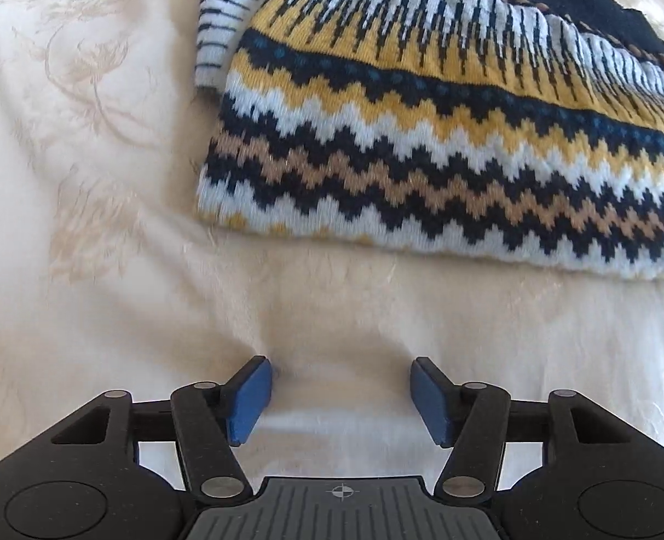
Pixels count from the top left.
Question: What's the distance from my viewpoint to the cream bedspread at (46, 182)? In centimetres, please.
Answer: 14.8 centimetres

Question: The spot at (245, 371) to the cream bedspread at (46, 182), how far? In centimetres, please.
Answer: 12.9 centimetres

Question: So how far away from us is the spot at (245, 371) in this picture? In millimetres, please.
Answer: 118 millimetres

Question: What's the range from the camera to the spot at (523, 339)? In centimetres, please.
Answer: 14.9 centimetres

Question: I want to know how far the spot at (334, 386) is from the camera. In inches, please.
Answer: 5.5 inches

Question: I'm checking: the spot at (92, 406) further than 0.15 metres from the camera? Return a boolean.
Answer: False

